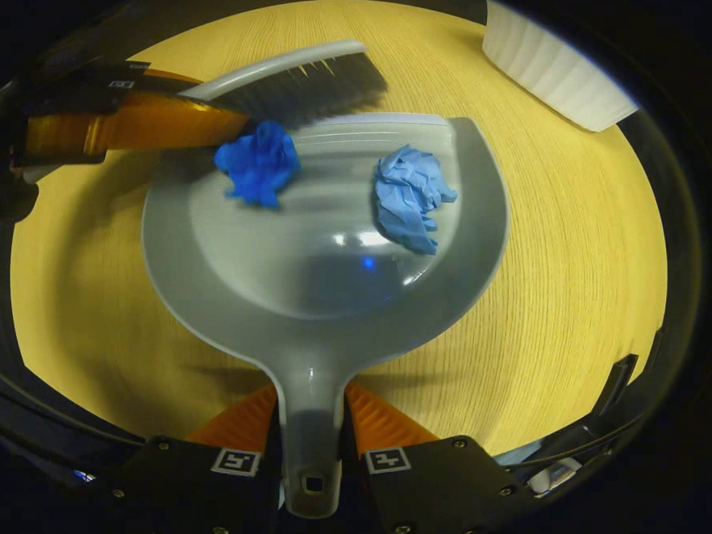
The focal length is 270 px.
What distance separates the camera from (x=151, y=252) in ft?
0.393

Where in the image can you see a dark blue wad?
(259, 164)

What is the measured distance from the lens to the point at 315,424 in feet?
0.311

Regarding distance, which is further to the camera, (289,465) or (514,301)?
(514,301)

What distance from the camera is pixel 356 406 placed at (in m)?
0.107

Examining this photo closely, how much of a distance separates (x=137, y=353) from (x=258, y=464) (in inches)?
6.71

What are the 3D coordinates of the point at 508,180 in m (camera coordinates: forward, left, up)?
(0.155, -0.109, 0.070)

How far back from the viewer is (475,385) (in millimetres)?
144

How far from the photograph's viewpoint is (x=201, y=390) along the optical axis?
146mm

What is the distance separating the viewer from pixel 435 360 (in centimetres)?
14.7

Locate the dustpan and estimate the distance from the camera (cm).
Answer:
[315, 244], 15.9 cm

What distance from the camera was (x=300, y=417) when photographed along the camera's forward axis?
96 millimetres

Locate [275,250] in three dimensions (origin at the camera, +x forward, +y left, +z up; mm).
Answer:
(158, 49, 12)

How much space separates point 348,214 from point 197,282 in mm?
103

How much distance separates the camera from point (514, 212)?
154 millimetres

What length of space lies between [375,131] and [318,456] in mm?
213

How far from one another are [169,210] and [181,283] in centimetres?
6.0

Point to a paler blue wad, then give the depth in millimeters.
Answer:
(408, 197), 147 millimeters
